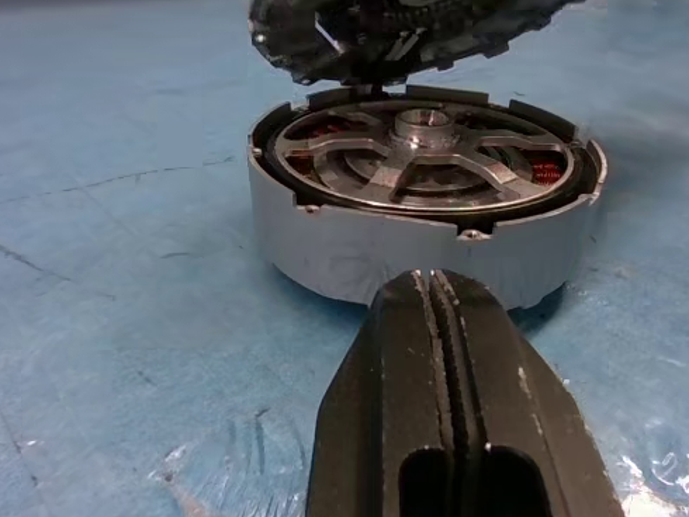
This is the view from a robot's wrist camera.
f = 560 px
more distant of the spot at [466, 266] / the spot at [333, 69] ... spot at [333, 69]
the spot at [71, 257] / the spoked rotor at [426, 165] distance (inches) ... 4
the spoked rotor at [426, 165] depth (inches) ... 6
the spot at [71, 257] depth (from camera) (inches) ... 6
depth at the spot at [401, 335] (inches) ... 3
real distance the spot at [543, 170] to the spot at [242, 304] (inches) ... 3
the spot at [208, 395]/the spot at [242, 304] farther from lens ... spot at [242, 304]
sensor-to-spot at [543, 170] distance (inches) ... 5
